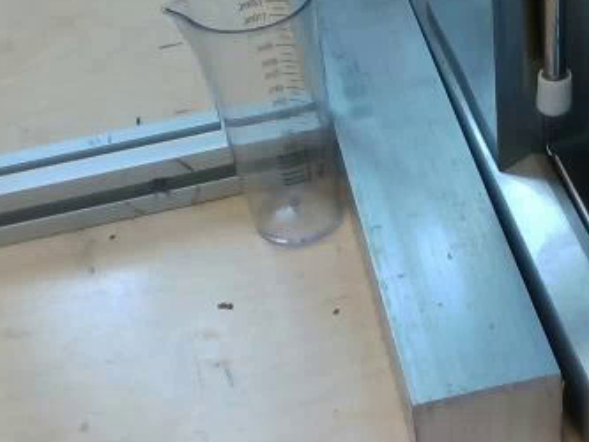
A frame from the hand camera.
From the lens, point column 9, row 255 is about 51.3 centimeters away.
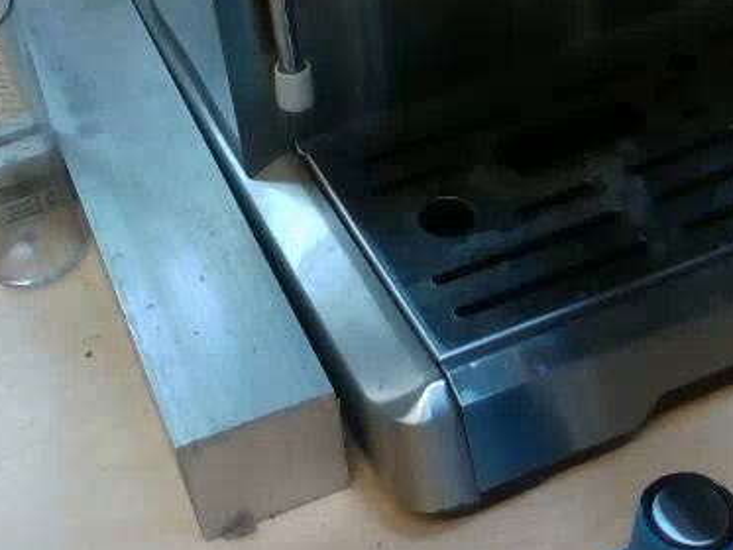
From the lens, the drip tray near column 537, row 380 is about 35.0 centimeters away.
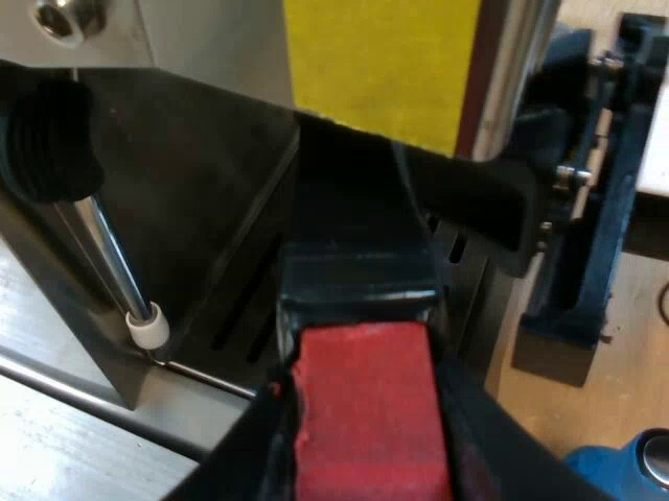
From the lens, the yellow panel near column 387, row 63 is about 8.3 centimeters away.
